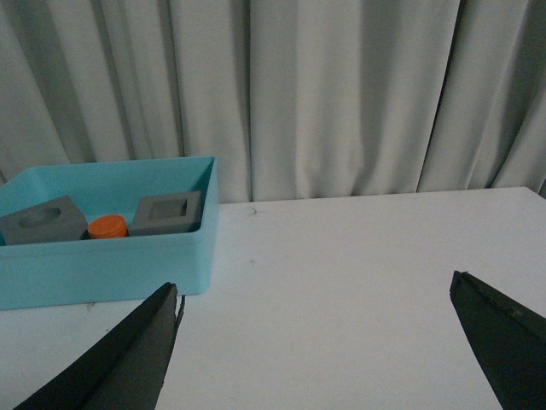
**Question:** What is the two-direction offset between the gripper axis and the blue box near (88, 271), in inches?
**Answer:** 9.0 inches to the left, 7.7 inches down

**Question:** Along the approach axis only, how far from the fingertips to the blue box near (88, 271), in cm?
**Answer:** about 23.3 centimetres

